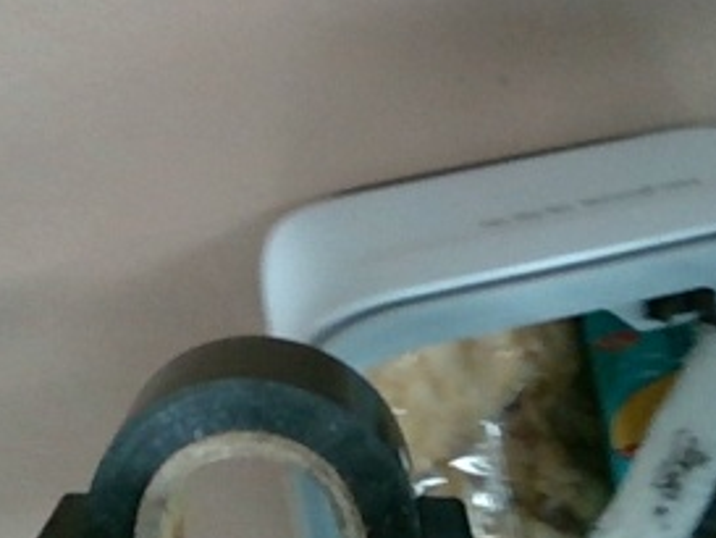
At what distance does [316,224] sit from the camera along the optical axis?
257mm

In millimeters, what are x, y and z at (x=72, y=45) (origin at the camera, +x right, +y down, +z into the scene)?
(-76, -59, 265)

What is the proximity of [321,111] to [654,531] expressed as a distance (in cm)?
14.1

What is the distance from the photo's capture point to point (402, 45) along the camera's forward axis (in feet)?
0.911

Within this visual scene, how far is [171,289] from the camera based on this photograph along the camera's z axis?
286 mm

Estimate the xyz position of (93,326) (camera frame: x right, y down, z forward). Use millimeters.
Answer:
(-75, 16, 285)

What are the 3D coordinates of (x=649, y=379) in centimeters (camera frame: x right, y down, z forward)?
(5.7, 2.1, 20.3)

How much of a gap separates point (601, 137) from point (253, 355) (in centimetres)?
18.2

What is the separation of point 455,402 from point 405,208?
59 millimetres

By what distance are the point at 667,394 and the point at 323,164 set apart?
12.1 cm

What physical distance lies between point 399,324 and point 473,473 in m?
0.052

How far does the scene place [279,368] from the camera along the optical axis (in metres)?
0.141

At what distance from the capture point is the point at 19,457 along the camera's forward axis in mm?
292

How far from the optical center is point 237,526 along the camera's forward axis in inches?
12.10

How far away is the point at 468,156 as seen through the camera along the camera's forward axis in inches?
11.47

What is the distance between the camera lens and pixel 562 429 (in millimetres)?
213

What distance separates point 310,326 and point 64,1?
133 millimetres

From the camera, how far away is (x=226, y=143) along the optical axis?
277mm
